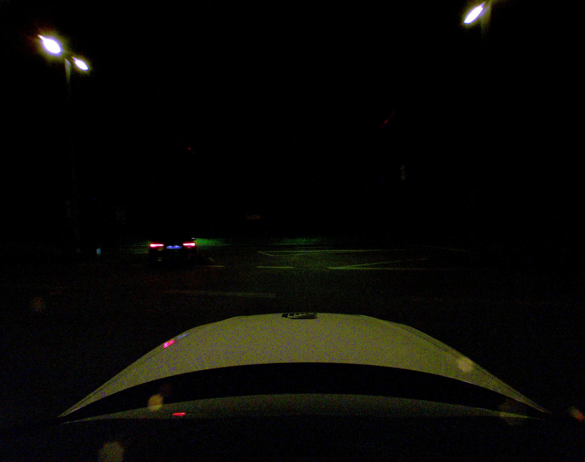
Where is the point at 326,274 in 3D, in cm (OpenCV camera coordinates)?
(101, 151, 745)

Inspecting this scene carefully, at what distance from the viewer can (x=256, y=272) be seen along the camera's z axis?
317 inches

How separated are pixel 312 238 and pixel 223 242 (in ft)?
31.1

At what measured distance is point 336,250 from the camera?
50.2 ft

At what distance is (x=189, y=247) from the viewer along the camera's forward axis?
358 inches

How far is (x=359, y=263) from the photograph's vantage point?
9.69 m

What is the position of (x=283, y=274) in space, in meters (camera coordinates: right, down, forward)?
(-0.46, 1.53, 7.54)

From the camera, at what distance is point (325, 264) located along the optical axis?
9.48m

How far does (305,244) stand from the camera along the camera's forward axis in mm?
22246

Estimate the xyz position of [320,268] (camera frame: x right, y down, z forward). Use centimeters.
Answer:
(96, 151, 871)

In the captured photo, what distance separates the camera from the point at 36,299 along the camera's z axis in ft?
17.1

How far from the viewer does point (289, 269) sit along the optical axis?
853 cm

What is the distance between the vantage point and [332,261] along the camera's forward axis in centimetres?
1049

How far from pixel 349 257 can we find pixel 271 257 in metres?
4.23
